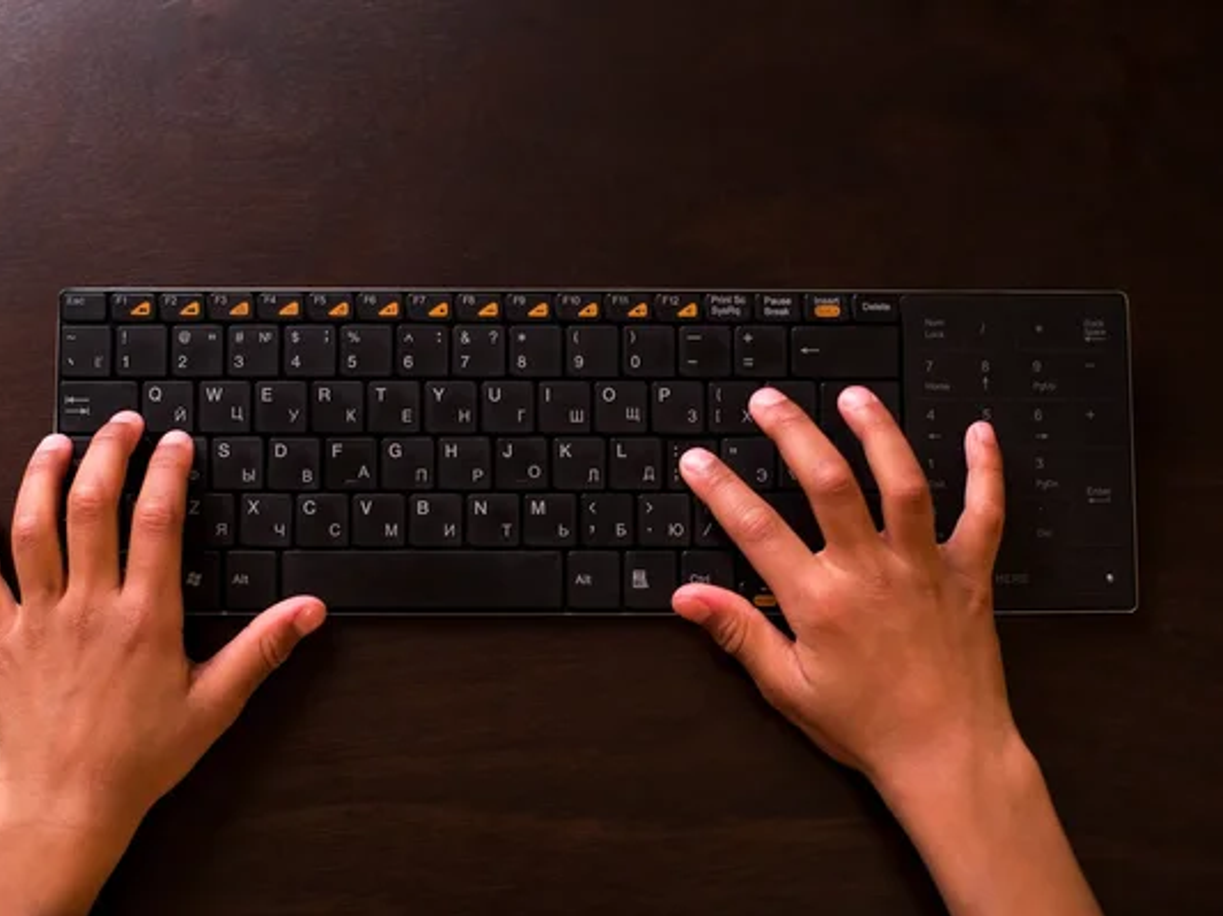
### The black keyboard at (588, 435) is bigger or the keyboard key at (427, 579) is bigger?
black keyboard

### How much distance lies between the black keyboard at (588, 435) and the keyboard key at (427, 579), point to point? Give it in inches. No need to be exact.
3

